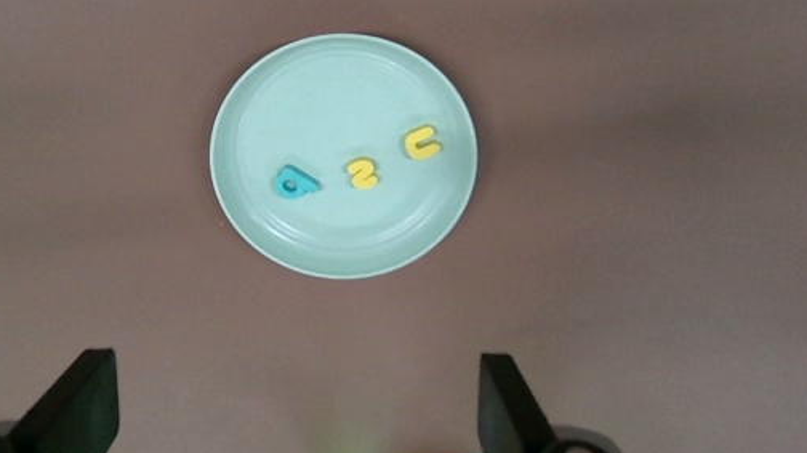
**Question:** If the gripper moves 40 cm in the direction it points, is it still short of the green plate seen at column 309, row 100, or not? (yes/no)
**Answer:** no

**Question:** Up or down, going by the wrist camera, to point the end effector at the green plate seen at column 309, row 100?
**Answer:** Up in the wrist-cam view.

